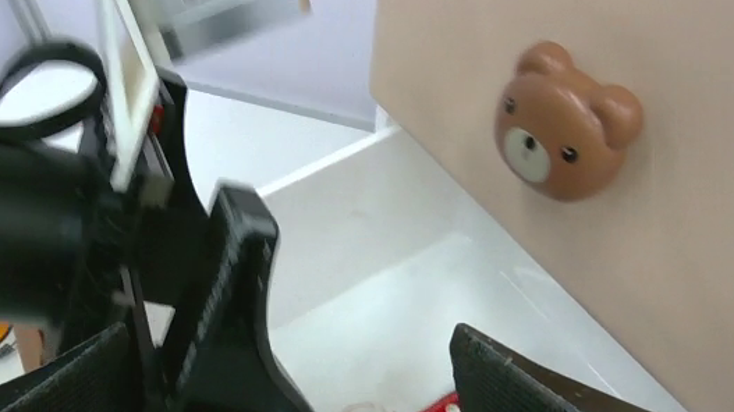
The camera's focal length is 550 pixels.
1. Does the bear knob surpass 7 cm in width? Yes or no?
No.
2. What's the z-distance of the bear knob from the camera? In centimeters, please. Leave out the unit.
18.9
